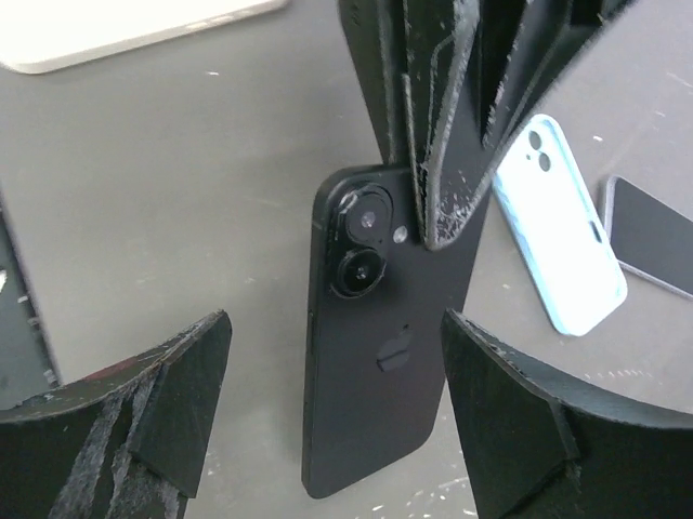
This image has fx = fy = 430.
Determine the distance from the point at <56, 292> to the point at <329, 54>.
(A) 37.7 cm (B) 19.0 cm
B
At what distance from the camera does the point at <470, 182> appear?
(A) 13.4 cm (B) 31.8 cm (C) 20.6 cm
A
Which sits further from the lens, the point at <179, 142> or the point at <329, 54>?
(A) the point at <329, 54> (B) the point at <179, 142>
A
